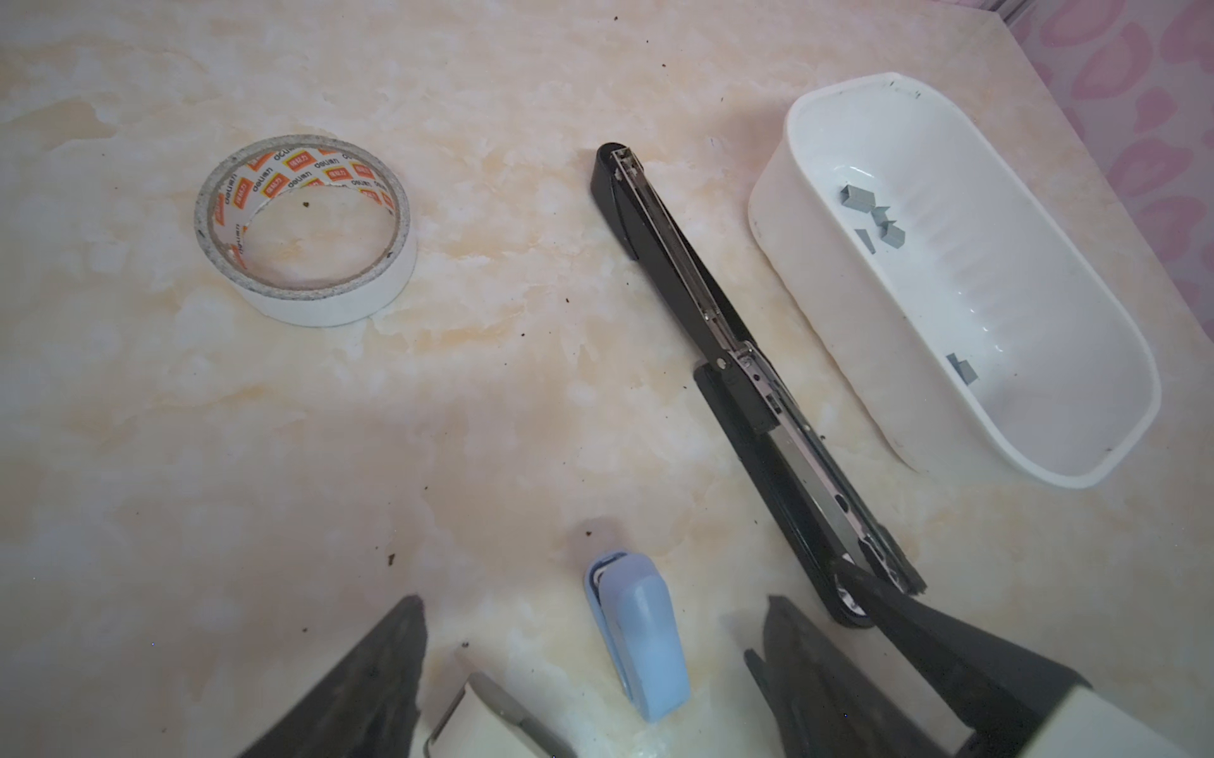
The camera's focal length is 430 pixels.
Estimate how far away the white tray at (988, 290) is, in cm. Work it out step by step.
Physical span ≈ 16.6 cm
Edges: (844, 373), (1046, 212)
Span in pixels = sqrt((1046 - 844)^2 + (373 - 212)^2) = 258 px
Distance from the camera = focal length * physical span / span in pixels = 430 * 16.6 / 258 = 27.7 cm
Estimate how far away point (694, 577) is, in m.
0.213
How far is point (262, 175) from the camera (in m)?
0.215
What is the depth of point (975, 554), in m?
0.256
